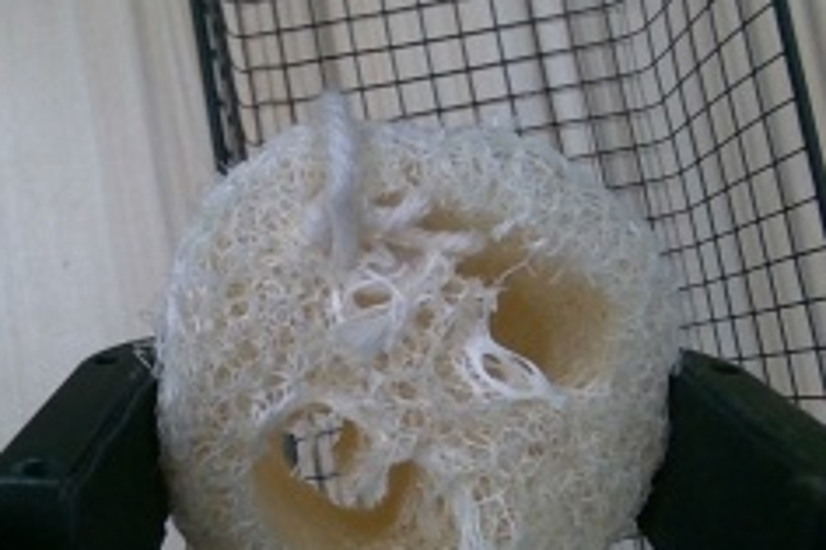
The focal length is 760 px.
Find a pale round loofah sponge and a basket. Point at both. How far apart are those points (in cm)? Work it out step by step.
Pale round loofah sponge: pixel (418, 327), depth ≈ 7.1 cm
Basket: pixel (582, 26), depth ≈ 26.8 cm
Offset across the image ≈ 13.5 cm
Depth offset = 26.8 − 7.1 = 19.7 cm
Distance = √(offset across the image² + depth offset²) = √(13.5² + 19.7²) = 23.9 cm
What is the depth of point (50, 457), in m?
0.07
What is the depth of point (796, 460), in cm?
6.6
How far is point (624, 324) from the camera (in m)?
0.07
